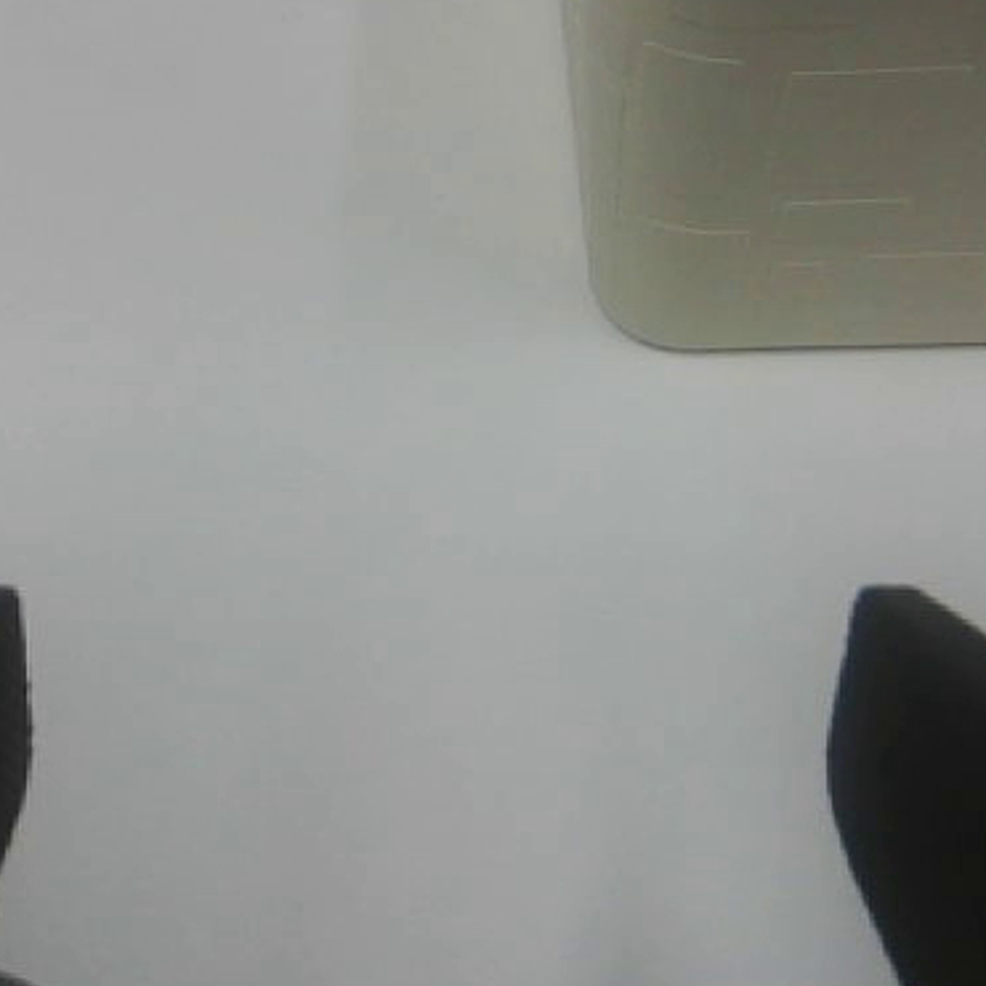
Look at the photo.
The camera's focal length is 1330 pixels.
Q: how far forward must the claw go to be level with the beige bin at x=907, y=67
(a) 20.6 cm (b) 62.7 cm (c) 35.9 cm (d) 109.3 cm
A: a
Q: State the lateral offset of the beige bin at x=907, y=67 with respect to the gripper tips.
(a) left by 11.4 cm (b) right by 11.4 cm
A: b
Q: Which way, up or down in the wrist camera picture, should the jaws move so they point straight at the beige bin at x=907, y=67?
(a) down (b) up
A: b
